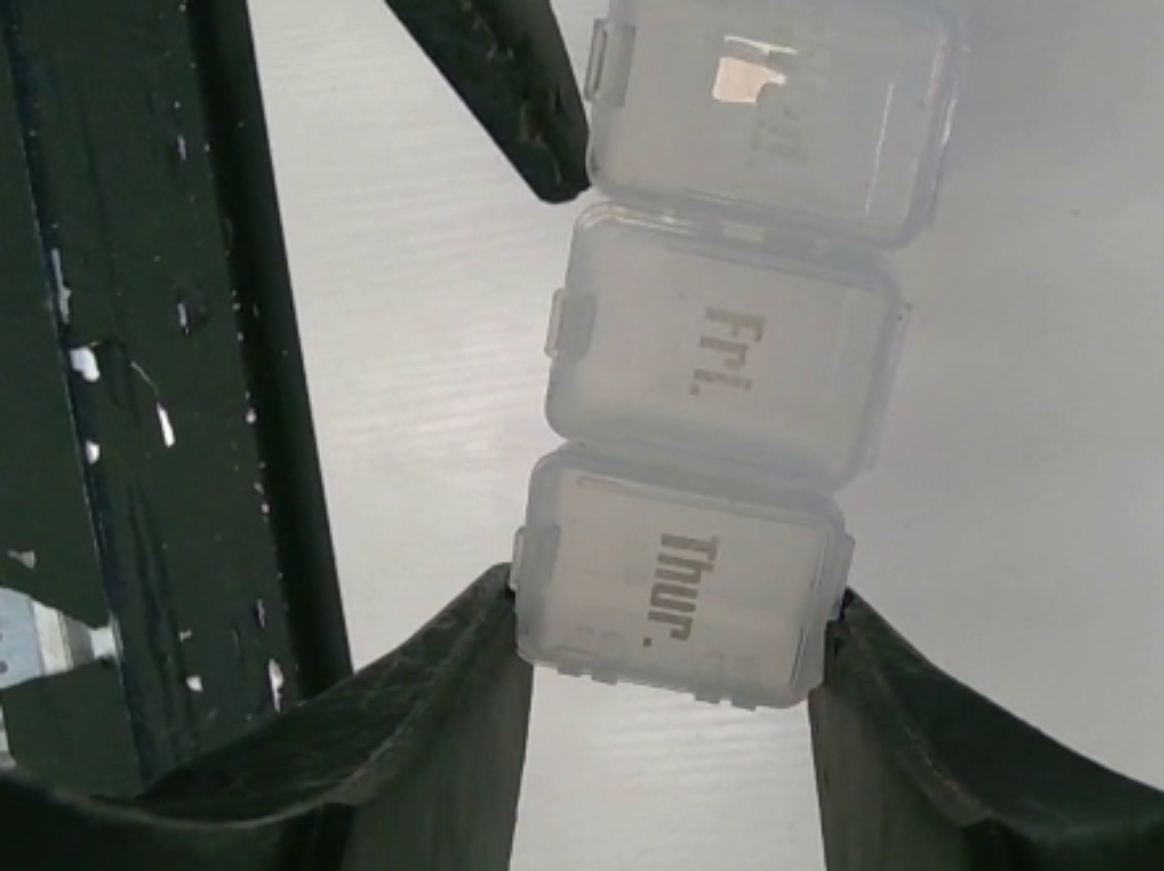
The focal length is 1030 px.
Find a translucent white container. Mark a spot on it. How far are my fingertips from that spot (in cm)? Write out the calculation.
Where the fingertips would meet: pixel (670, 598), depth ≈ 14.9 cm
Translucent white container: pixel (652, 574), depth ≈ 12.7 cm
Ahead = object depth - fingertip depth = 12.7 - 14.9 = -2.2 cm
Right of the fingertips ≈ -0.2 cm
Down from the fingertips ≈ -0.6 cm
Total distance = √(ahead² + right² + down²) = √((-2.2)² + (-0.2)² + (-0.6)²) = 2.3 cm
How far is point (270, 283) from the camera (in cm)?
34.1
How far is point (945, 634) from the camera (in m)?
0.341
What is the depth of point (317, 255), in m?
0.336
